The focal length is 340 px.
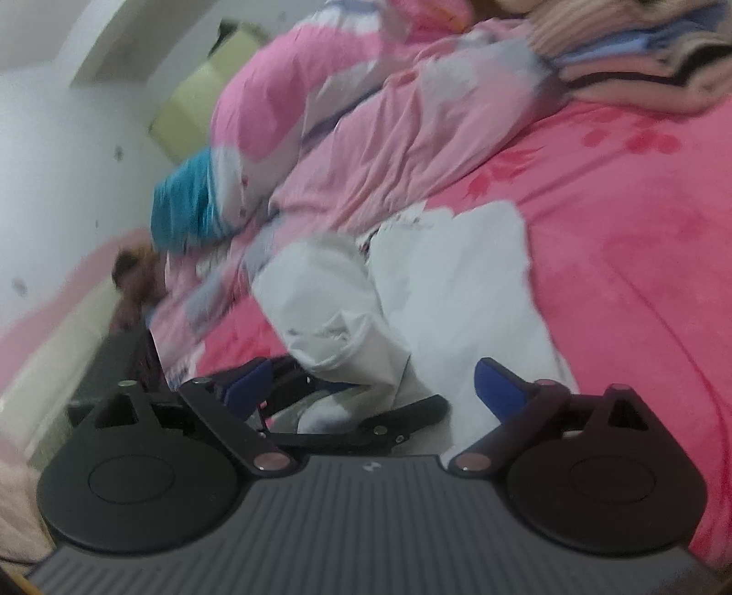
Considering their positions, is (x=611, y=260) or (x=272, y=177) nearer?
(x=611, y=260)

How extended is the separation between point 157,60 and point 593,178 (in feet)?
10.46

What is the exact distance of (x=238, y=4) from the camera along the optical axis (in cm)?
183.8

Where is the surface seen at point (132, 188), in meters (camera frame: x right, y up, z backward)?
(-1.490, 0.594, -1.696)

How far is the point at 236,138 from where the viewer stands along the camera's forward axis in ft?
2.34

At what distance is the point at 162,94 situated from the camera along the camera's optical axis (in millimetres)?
2151

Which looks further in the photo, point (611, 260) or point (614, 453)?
point (611, 260)

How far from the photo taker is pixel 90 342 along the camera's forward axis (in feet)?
3.43

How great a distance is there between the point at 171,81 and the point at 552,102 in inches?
114.35

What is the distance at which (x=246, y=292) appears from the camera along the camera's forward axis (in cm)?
83.5

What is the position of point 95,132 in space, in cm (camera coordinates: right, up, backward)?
(-180.8, 99.0, -152.5)

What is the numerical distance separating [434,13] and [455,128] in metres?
0.38

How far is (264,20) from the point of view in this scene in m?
1.95

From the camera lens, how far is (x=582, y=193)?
268 mm

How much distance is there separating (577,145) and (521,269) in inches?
9.50

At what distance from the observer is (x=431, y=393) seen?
194 mm

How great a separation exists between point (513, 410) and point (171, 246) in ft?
3.53

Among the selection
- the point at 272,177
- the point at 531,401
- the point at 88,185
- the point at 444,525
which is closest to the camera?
the point at 444,525

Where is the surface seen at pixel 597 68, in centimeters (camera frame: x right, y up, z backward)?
(29.4, 28.0, -30.6)

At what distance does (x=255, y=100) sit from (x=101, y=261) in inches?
50.06

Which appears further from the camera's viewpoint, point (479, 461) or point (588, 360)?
point (588, 360)

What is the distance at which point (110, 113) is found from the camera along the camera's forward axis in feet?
5.53

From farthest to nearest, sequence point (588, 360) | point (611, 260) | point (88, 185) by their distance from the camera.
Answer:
point (88, 185)
point (611, 260)
point (588, 360)
